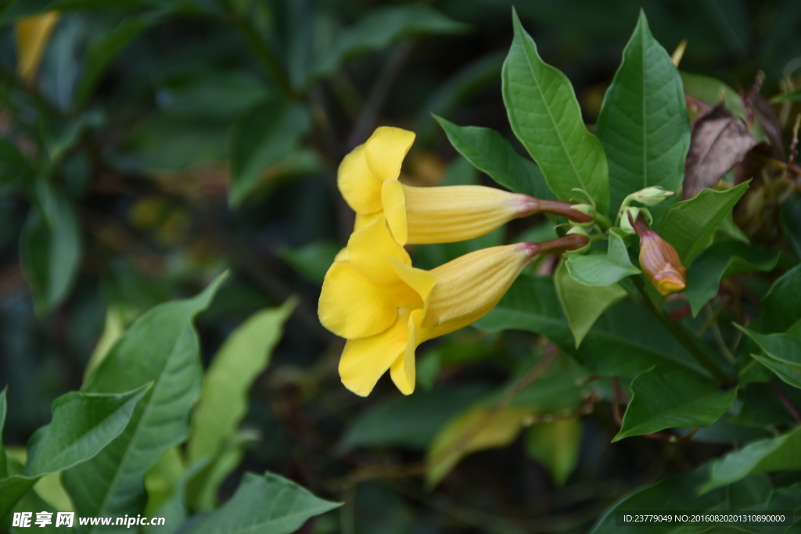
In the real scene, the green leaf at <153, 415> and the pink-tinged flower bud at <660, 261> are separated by 19 cm, point to point.
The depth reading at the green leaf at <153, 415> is 31 cm.
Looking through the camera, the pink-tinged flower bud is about 23 cm away.
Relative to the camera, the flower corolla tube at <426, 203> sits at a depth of 26 cm.
